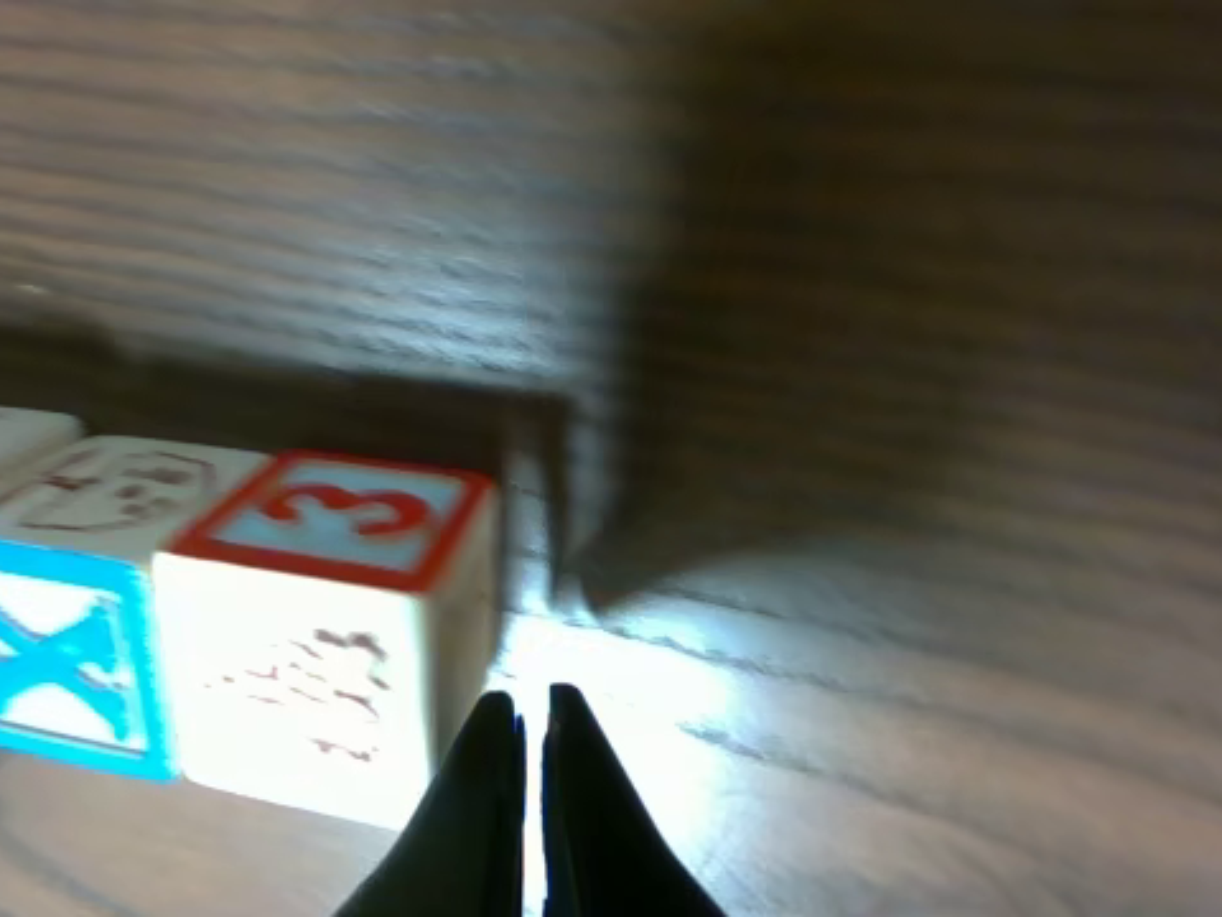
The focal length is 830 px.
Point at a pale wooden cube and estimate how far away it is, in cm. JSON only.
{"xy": [327, 582], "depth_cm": 8.2}
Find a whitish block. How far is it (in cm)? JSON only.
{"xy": [39, 548], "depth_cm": 8.9}
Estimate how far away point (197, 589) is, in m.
0.085
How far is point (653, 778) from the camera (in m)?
0.116
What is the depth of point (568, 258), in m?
0.092
